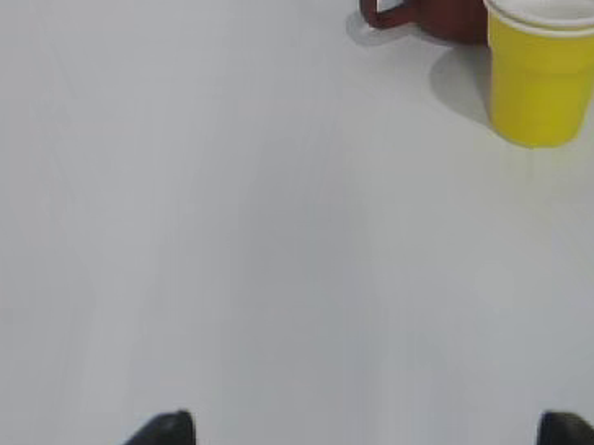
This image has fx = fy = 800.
1. distance from camera to point [108, 180]? A rough figure will do.
Somewhere near 42 cm.
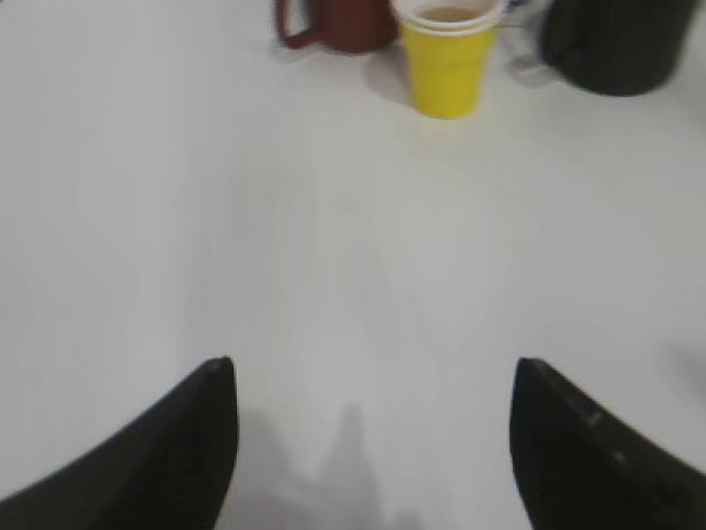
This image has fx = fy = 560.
2. distance from camera to point [33, 109]? A rough figure will do.
Somewhere near 44 cm.
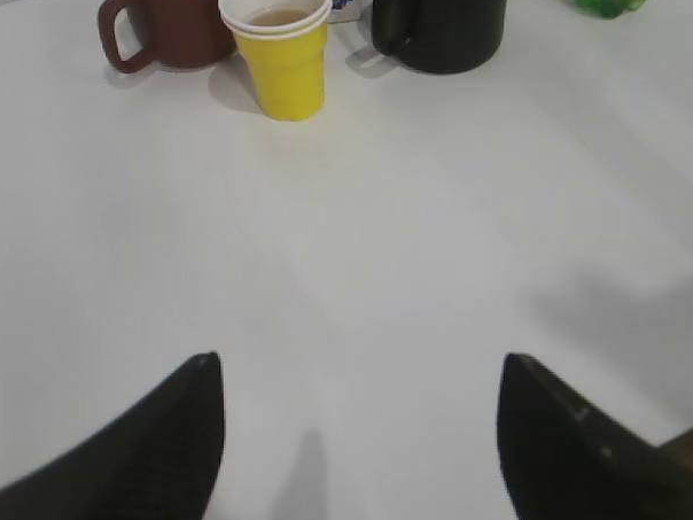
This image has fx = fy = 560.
3. distance from camera to point [41, 413]? A rough figure will do.
Somewhere near 29 cm.
